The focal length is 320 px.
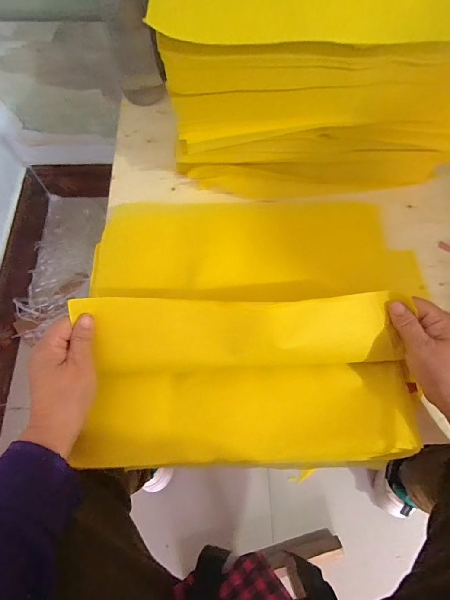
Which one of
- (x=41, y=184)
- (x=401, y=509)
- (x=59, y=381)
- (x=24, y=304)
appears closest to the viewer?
(x=59, y=381)

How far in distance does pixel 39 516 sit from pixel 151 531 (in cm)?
44.6

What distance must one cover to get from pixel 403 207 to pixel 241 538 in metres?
0.70

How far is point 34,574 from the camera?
0.28m

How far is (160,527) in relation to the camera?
0.66m

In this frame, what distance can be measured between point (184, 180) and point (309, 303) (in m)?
0.29

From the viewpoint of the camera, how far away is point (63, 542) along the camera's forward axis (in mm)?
316

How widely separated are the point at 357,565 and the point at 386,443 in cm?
50.4

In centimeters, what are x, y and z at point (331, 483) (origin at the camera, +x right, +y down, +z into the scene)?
(23.3, 40.3, 70.0)

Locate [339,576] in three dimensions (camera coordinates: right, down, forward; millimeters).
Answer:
(222, 534, 615)

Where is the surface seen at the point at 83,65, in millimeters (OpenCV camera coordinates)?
(-285, -472, 656)

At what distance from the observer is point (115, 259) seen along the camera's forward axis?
1.345ft

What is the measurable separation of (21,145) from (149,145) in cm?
52.7

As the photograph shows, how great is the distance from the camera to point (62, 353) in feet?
1.01

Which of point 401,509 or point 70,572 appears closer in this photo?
point 70,572

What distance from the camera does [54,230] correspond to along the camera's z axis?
0.93m

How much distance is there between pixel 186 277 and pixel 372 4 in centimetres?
35.7

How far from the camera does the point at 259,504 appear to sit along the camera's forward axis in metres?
0.69

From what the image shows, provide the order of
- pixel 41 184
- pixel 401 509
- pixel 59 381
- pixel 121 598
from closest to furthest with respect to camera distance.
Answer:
pixel 59 381, pixel 121 598, pixel 401 509, pixel 41 184

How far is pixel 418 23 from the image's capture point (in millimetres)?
334

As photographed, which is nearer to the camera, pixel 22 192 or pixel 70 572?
pixel 70 572

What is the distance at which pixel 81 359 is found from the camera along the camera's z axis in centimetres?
31.0
